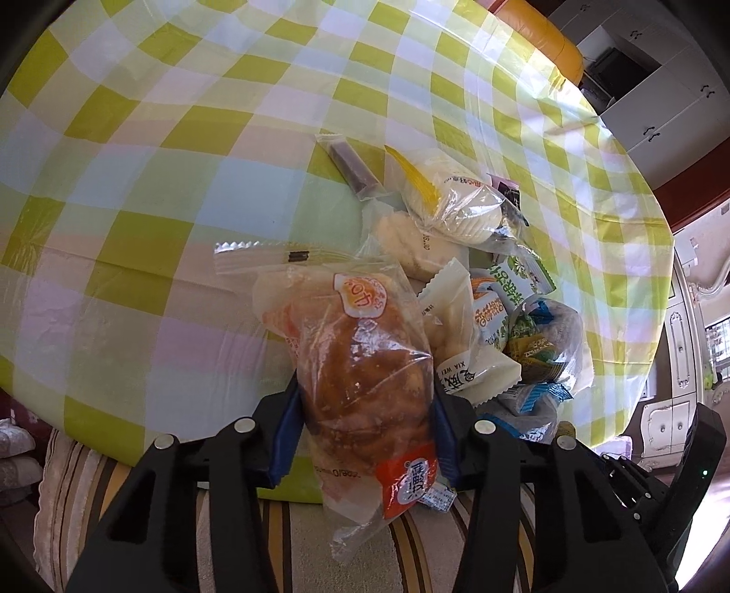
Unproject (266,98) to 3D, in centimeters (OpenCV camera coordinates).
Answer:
(-8.5, -17.4, 18.2)

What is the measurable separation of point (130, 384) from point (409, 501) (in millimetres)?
137

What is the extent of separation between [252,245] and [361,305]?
80mm

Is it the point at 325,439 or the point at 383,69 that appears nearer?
the point at 325,439

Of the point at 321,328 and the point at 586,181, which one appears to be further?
the point at 586,181

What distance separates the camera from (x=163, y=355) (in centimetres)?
10.9

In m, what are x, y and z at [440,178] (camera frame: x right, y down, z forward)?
(0.041, -0.069, 0.140)

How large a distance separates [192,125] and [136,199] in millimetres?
75

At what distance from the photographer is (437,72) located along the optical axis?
0.956 feet

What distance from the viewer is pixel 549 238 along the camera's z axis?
28.3 centimetres

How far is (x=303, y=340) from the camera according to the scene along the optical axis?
102mm

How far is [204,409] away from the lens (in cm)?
11.0

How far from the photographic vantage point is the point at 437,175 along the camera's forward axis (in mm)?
142

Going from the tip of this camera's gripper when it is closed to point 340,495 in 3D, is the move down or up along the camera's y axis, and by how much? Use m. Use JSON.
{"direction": "down", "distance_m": 0.040}

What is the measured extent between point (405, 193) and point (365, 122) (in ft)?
0.340

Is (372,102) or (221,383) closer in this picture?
(221,383)

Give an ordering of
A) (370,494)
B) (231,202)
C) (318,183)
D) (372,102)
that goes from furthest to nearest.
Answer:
1. (372,102)
2. (318,183)
3. (231,202)
4. (370,494)

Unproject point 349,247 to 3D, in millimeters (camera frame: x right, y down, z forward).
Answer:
(-10, -33, 166)

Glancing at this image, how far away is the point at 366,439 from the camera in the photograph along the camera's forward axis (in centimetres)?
9.0

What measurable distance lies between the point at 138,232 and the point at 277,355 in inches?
4.29

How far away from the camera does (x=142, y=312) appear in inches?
4.29

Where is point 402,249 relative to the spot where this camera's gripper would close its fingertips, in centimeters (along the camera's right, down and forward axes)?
(2.2, -6.6, 3.1)

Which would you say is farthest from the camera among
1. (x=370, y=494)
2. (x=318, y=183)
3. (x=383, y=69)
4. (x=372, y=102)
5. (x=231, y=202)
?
(x=383, y=69)

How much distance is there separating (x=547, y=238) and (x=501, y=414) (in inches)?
9.48

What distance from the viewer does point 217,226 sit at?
13.8cm

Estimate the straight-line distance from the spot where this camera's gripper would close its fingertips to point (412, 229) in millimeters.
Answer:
93

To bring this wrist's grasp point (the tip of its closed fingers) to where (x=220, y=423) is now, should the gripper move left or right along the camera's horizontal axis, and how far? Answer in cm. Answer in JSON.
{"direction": "left", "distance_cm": 6.8}
